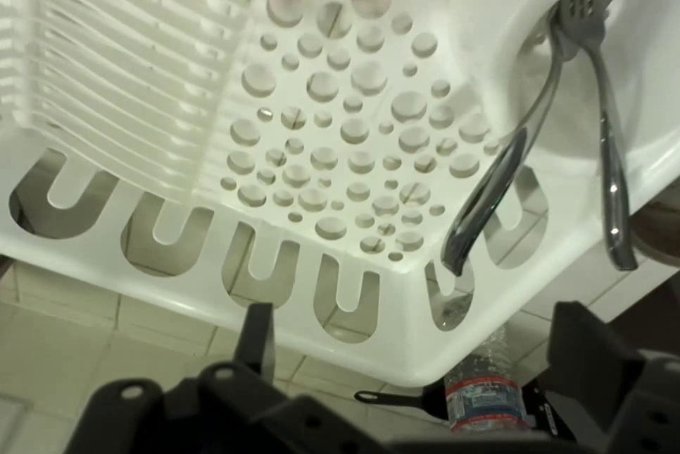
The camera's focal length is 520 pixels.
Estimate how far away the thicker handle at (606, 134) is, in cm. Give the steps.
Actual size ≈ 11.6 cm
Edge pixels: (596, 47), (623, 270)
Apparent size = √((623 - 596)² + (270 - 47)²) = 225 px
Depth = focal length × actual size / apparent size = 520 × 11.6 / 225 = 26.8 cm
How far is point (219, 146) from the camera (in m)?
0.415
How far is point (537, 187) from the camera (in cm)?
40.1
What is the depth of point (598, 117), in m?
0.279
